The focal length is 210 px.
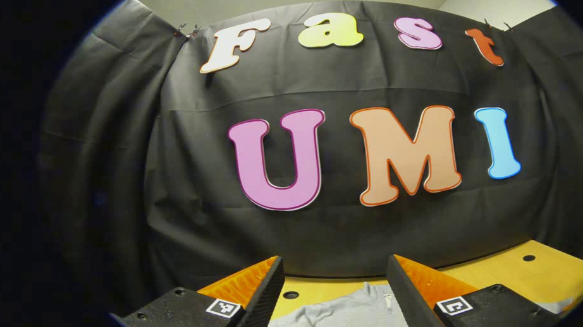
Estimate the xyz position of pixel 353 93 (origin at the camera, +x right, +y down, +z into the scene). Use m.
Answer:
(0.174, -0.238, 0.540)

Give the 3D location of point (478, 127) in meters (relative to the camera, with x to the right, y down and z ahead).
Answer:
(0.569, -0.138, 0.420)

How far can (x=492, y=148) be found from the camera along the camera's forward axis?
1.287 feet

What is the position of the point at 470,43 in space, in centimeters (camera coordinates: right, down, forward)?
(66.2, -57.6, 42.2)

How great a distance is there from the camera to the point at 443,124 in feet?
1.49

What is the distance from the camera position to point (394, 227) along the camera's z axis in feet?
1.59

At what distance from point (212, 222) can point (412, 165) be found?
2.186ft

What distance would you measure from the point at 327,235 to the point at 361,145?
306mm

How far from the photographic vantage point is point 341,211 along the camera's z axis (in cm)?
52.6

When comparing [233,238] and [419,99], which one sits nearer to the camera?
[419,99]

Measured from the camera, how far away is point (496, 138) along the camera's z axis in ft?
1.27

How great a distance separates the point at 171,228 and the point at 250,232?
1.066ft

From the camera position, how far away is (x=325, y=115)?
553 millimetres

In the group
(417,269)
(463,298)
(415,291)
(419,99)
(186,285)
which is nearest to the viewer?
(463,298)

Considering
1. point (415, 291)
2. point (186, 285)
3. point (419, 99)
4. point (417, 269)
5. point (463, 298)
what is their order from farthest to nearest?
point (186, 285), point (419, 99), point (417, 269), point (415, 291), point (463, 298)

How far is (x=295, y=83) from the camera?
1.944 feet

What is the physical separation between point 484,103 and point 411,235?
1.850 ft

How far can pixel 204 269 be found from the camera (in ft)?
2.03

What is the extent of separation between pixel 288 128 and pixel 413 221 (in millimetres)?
461

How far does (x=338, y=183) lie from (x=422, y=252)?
0.36 metres

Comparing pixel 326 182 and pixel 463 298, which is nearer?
pixel 463 298

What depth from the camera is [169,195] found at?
0.64 metres

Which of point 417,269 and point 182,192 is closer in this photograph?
point 417,269
